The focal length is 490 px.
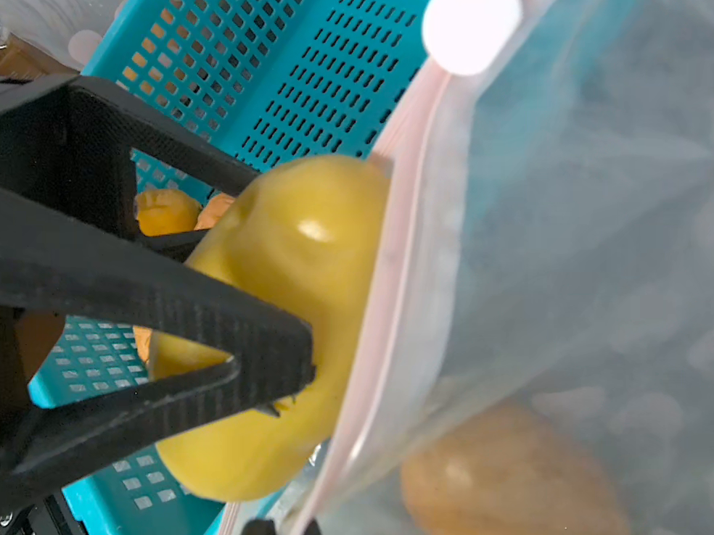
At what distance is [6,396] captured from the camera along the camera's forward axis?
85 millimetres

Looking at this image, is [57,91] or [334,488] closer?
[334,488]

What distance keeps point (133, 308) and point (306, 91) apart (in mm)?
296

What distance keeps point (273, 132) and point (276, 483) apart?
275 millimetres

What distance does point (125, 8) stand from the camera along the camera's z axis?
0.284m

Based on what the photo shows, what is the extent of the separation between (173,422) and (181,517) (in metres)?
0.149

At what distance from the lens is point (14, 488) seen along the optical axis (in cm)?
8.2

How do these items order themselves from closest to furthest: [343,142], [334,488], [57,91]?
[334,488], [57,91], [343,142]

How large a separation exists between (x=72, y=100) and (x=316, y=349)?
0.099 metres

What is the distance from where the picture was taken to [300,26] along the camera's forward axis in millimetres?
359

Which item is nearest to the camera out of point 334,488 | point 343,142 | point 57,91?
point 334,488

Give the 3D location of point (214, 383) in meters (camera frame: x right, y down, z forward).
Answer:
(-0.028, 0.021, 0.091)

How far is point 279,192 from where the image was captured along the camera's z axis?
10.8cm

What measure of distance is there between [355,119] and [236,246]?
0.761ft

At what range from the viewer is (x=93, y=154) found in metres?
0.136

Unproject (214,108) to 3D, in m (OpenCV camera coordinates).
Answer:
(-0.107, -0.110, 0.346)

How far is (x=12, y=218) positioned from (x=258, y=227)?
49 mm

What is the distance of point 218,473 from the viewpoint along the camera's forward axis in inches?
4.27

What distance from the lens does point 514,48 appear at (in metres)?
0.092

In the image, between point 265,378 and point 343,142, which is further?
point 343,142

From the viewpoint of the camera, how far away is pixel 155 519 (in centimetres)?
20.2

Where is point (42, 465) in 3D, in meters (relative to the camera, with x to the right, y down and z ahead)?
(-0.060, 0.035, 0.084)
